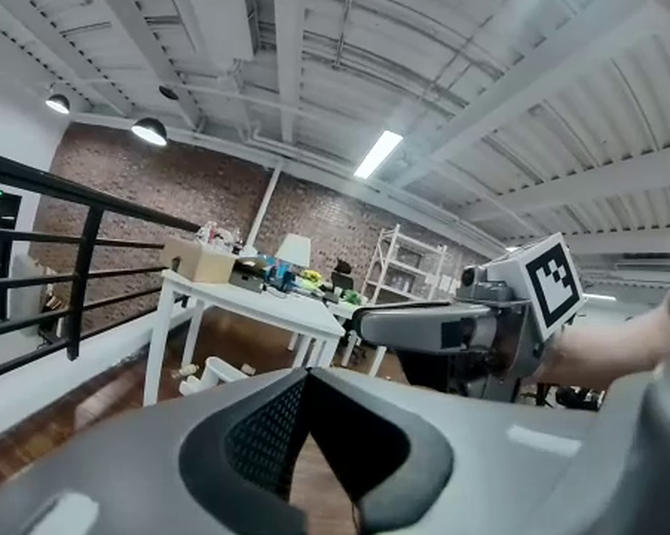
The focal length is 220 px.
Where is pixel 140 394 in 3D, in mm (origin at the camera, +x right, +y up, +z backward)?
(-1049, -729, -872)

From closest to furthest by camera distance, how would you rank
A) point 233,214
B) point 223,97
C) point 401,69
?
point 401,69, point 223,97, point 233,214

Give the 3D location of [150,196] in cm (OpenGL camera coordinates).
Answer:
(-343.8, 133.8, -326.5)

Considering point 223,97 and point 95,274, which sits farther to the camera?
point 223,97

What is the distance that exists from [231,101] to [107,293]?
13.627 ft

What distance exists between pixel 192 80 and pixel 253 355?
3.91 meters

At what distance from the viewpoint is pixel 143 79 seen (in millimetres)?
2157

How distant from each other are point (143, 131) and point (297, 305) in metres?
3.12

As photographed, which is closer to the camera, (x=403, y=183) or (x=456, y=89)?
(x=456, y=89)

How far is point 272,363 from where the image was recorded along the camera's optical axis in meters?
1.94

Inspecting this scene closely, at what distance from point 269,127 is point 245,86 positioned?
0.96 metres

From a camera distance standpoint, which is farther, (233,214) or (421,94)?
(233,214)

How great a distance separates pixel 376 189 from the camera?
3.95 metres

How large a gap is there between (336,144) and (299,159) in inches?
28.78

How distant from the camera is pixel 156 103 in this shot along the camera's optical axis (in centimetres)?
293.6

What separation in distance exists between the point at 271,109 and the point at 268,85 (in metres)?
0.50

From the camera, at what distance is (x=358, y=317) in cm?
18.4

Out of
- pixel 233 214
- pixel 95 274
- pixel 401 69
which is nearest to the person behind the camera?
pixel 95 274

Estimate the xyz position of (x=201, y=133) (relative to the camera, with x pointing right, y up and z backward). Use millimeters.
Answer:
(-2509, 2615, -3425)

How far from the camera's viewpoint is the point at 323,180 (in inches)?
153.38

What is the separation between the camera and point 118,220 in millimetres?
3124

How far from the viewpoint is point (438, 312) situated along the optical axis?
16.5 centimetres

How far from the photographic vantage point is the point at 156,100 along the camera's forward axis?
9.267 feet
